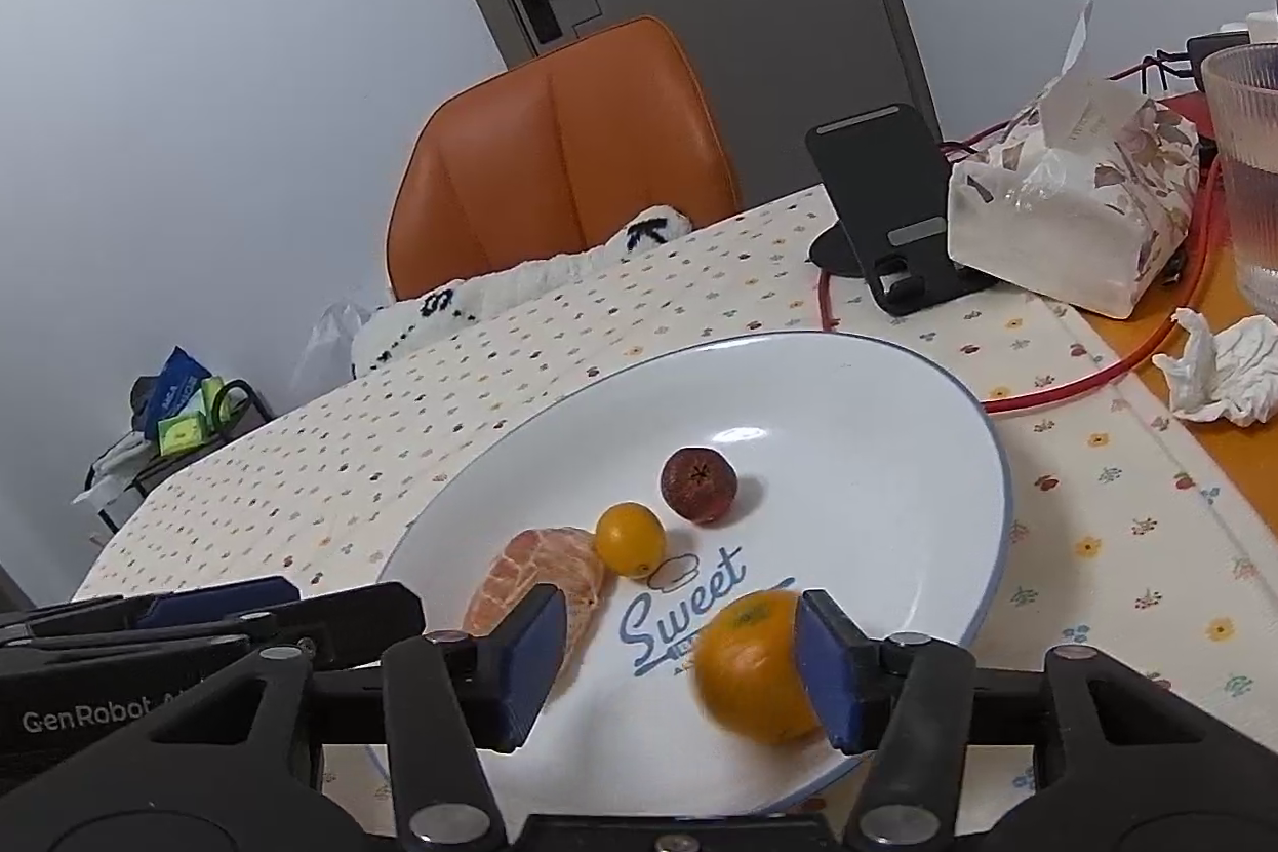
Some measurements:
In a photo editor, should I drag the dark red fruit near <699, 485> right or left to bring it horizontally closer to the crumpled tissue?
right
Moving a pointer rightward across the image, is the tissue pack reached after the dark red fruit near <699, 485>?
yes
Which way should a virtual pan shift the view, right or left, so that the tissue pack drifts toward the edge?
left
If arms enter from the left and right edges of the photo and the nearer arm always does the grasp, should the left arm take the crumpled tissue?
no
